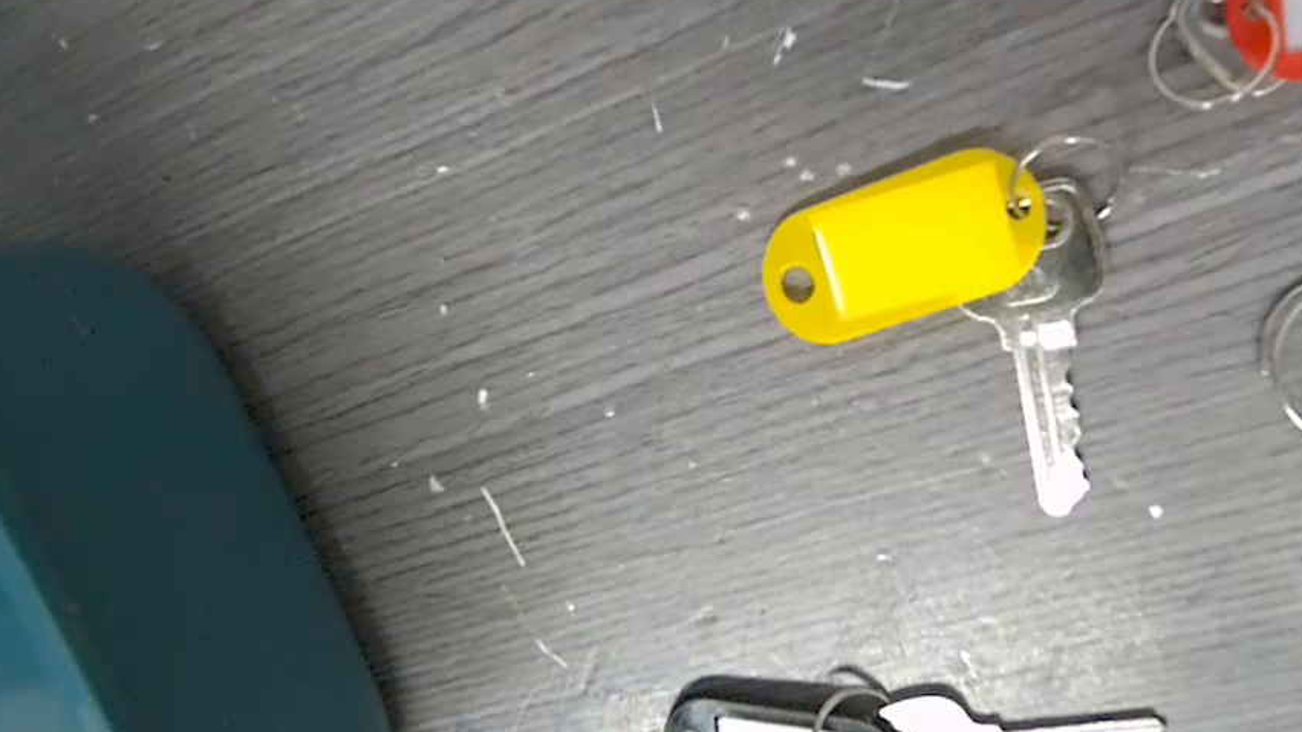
Operator: the yellow-tagged key at <914, 242>, width
Robot: 2 cm
Operator: Give an estimate of the overall length of the yellow-tagged key at <914, 242>.
Robot: 5 cm
Operator: Tell me the distance from the viewpoint to the yellow-tagged key at <914, 242>.
Robot: 17 cm
